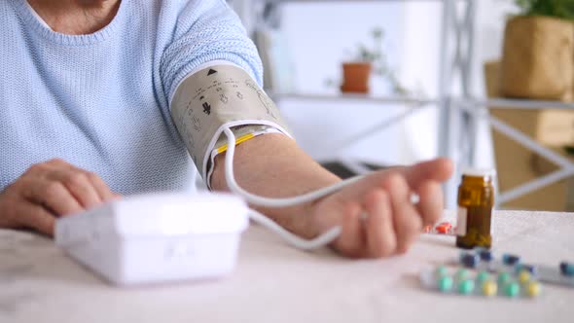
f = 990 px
(1) How far is the blood pressure cuff from where the picture was taken? A rough figure will do.
Solution: 113 cm
(2) How much jaw opening does the amber pill bottle require? A rough figure will do.
Solution: 3 cm
(3) What's the overall length of the white bottle cap? A rough figure will do.
Solution: 3 cm
(4) Would you say the white bottle cap or the white monitor device is farther from the camera?
Solution: The white bottle cap
